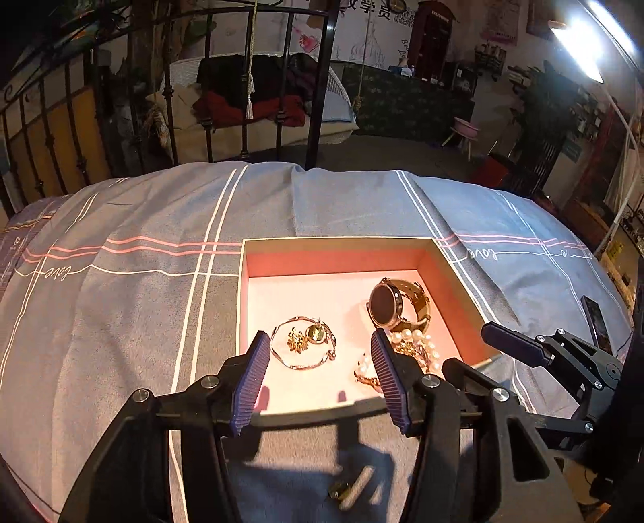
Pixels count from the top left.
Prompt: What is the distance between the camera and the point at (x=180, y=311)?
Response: 7.8in

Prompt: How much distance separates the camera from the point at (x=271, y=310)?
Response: 8.7in

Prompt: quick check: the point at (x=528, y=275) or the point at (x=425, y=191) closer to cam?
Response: The point at (x=528, y=275)

